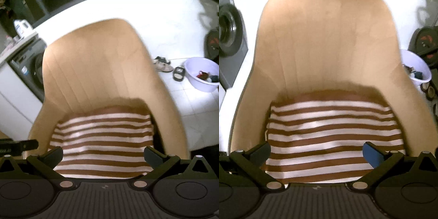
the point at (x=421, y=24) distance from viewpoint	133.8 cm.
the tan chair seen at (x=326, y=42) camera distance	46.2 cm.
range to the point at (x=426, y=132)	32.0 cm.
